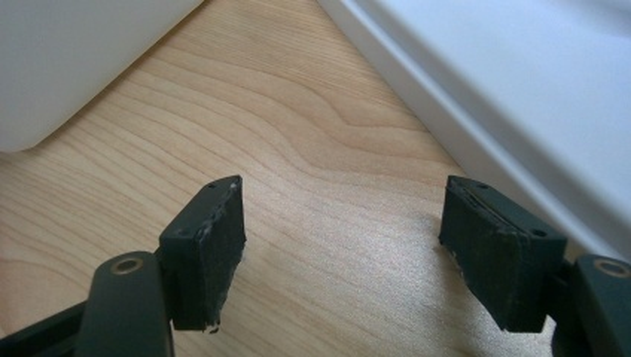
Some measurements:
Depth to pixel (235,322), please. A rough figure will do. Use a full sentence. The distance from the camera to pixel (235,322) is 11 cm.
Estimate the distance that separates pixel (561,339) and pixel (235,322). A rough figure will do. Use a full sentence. The distance of pixel (561,339) from pixel (235,322) is about 9 cm.
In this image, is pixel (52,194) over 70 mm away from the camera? Yes.
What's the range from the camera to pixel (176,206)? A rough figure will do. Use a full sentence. The range from the camera to pixel (176,206) is 13 cm.
